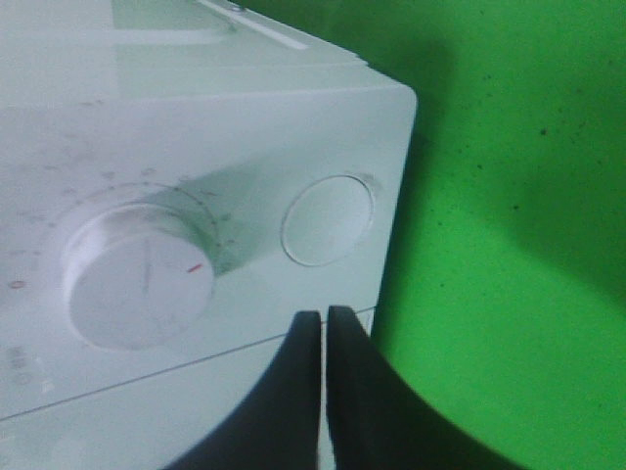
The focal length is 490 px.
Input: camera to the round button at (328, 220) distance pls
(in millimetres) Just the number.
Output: 163
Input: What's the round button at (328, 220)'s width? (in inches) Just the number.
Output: 1.4
